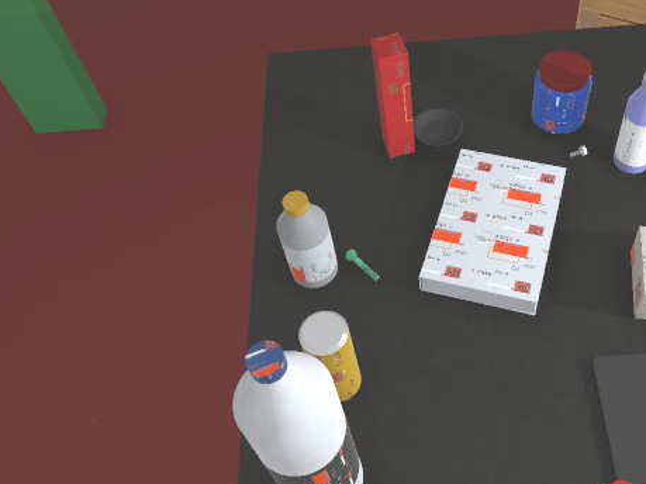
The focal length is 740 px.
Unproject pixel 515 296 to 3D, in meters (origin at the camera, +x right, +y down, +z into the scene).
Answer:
(0.238, 0.067, 0.890)

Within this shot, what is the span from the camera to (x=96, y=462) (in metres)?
1.807

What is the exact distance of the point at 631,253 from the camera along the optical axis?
0.931 meters

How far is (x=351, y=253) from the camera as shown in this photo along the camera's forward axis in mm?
985

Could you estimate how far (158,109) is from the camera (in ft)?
8.039

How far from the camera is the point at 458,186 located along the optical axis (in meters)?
0.999

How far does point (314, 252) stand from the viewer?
91.7 cm

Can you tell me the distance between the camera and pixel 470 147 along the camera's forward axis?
1.079m

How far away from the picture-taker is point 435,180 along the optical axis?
105.3cm

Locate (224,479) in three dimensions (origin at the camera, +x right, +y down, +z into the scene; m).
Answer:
(-0.216, 0.536, 1.732)

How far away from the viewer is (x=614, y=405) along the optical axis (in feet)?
2.686
